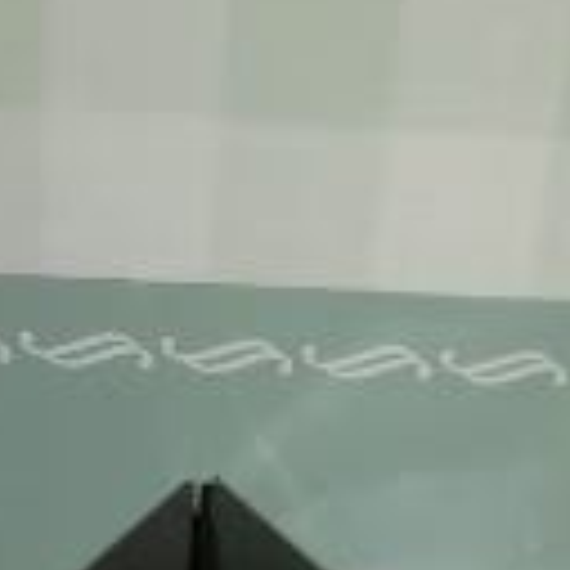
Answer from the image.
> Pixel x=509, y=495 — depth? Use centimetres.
31.2 cm.
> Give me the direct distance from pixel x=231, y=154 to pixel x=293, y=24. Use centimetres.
3.6 cm.
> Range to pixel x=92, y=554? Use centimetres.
29.7 cm.
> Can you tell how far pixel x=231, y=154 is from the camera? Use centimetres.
26.4 cm.
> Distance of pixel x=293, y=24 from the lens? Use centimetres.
25.5 cm.
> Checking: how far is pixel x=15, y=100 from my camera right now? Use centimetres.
25.1 cm.
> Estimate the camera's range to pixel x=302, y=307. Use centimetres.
28.2 cm.
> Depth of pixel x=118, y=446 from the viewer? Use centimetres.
28.7 cm.
